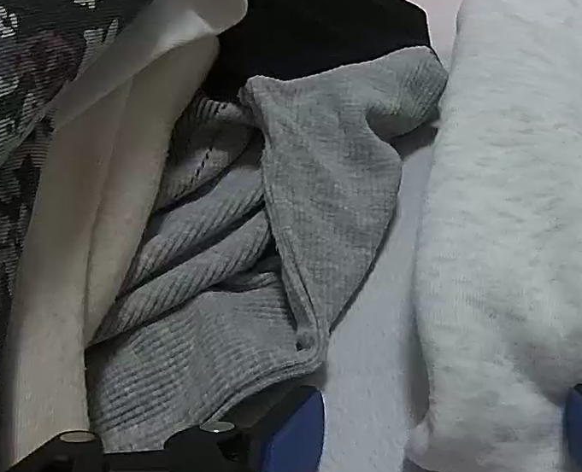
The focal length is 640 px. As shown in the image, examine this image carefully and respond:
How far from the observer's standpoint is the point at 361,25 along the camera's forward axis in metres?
0.258

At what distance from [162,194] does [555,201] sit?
0.386ft

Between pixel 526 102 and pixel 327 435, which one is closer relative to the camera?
pixel 327 435

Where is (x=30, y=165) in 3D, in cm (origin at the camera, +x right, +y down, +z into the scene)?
(-5.9, -1.5, 13.1)

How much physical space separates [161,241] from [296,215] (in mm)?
40

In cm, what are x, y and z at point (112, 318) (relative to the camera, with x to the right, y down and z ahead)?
(-5.0, 2.2, 16.8)

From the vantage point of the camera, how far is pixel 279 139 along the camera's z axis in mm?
193

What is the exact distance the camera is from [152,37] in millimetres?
169

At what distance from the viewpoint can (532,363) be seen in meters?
0.137

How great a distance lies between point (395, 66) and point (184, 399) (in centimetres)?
13.9

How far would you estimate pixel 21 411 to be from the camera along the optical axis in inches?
4.93

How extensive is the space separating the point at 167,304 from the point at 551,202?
4.34 inches

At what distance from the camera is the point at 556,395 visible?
13.5 cm

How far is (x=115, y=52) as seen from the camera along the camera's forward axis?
155mm

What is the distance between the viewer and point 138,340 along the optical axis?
171 mm

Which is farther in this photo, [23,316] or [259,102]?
[259,102]

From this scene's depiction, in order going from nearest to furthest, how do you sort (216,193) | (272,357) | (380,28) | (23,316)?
(23,316) < (272,357) < (216,193) < (380,28)

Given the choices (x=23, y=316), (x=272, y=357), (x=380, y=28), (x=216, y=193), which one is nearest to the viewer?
(x=23, y=316)

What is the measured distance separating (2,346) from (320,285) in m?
0.094

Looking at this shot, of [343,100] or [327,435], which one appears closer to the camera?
[327,435]

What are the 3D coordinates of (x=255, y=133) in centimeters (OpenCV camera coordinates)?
(-1.3, -3.6, 22.0)

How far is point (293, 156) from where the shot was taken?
7.64 inches

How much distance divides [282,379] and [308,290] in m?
0.027
